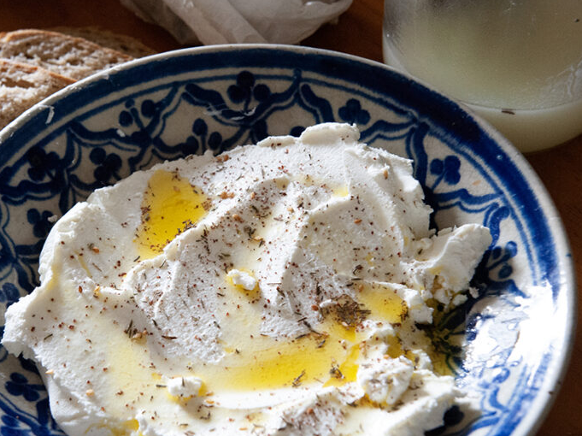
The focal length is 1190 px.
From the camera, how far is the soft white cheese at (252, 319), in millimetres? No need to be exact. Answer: Roughly 403 millimetres.
